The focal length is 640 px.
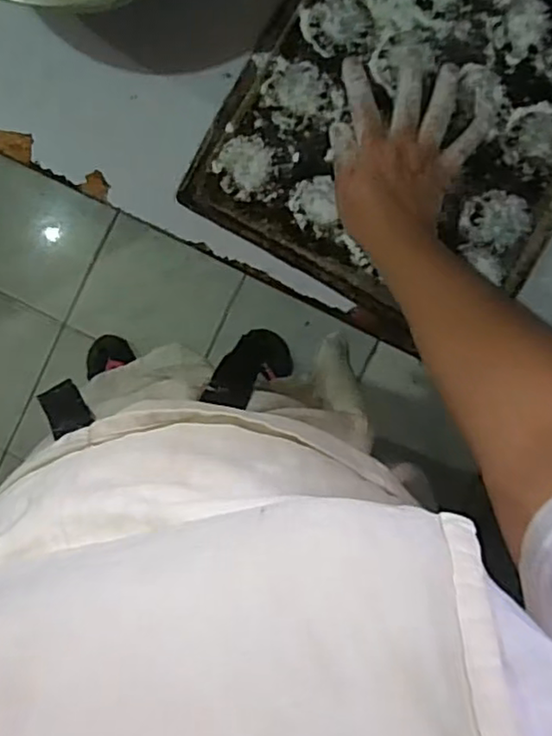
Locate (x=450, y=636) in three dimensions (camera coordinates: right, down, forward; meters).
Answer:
(0.047, 0.074, 0.208)

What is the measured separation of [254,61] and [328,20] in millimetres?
82

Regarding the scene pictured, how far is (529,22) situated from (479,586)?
1.942 feet

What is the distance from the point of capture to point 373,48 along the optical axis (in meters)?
0.608

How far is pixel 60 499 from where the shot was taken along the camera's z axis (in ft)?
0.980

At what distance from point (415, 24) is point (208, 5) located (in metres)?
0.206

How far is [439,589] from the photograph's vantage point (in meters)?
0.221

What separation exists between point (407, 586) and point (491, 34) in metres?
0.585

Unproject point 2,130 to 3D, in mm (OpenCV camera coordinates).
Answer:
(-276, -238, 578)

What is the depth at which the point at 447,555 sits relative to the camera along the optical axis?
23.2cm

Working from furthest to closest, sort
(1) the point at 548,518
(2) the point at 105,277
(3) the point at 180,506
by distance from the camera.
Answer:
1. (2) the point at 105,277
2. (1) the point at 548,518
3. (3) the point at 180,506

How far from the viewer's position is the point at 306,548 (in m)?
0.241

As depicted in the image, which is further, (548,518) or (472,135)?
(472,135)

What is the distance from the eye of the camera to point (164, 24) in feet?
1.886

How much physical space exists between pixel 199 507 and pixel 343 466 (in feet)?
0.352

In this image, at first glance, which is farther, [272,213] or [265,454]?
[272,213]

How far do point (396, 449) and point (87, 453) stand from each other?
88.5 centimetres

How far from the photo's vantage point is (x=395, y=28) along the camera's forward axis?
0.611 metres

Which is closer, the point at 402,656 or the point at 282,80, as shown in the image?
the point at 402,656

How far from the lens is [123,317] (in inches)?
51.75

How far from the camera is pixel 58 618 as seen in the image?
21.9 cm

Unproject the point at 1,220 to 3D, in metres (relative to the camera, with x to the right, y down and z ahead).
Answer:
(-0.609, -0.323, 1.297)

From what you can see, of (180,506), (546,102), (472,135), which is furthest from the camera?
(546,102)
